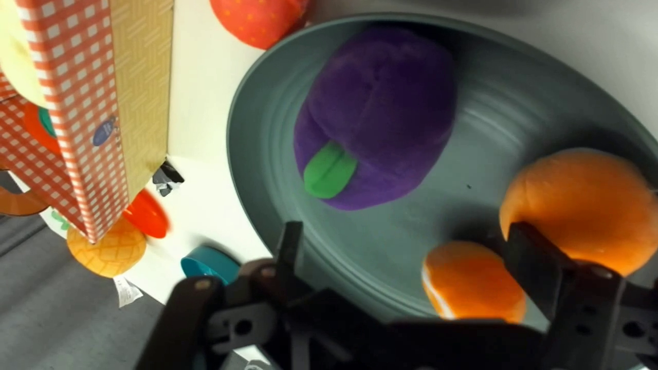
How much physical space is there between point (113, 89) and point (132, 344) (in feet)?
4.520

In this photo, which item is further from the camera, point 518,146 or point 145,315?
point 145,315

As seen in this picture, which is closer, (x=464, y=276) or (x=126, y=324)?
(x=464, y=276)

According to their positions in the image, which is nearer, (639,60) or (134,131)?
(639,60)

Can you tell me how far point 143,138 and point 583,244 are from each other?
296mm

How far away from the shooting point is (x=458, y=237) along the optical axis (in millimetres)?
234

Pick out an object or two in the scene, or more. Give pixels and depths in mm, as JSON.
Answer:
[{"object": "gray plate", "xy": [482, 159], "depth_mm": 194}]

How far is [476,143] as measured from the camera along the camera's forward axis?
0.191 meters

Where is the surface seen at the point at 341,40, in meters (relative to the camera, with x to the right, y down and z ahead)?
(0.005, -0.064, 0.167)

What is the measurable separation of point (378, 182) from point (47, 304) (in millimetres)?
1762

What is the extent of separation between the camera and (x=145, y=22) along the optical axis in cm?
22.3

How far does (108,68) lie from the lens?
21.1 cm

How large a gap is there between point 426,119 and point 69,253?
1.907 metres

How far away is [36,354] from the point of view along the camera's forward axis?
51.92 inches

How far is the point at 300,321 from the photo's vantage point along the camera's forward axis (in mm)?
92

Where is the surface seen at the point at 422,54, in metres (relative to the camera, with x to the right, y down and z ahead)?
(0.034, -0.049, 0.141)

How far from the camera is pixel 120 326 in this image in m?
1.371

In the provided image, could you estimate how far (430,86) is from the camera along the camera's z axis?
140mm
